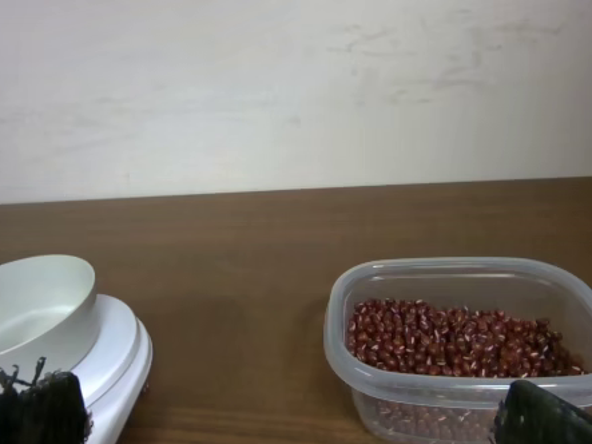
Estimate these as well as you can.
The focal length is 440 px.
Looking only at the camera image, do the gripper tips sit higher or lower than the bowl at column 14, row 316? In the camera image, the gripper tips appear lower than the bowl at column 14, row 316.
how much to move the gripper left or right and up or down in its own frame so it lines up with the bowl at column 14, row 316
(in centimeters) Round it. You'd move 23 cm left and 13 cm down.
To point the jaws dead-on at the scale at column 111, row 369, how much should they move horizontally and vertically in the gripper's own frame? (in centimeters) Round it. It's 13 cm left and 14 cm down.
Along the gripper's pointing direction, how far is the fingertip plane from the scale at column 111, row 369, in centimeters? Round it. It's 16 cm.
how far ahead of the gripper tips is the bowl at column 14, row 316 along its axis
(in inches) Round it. 8 in from the fingertips.
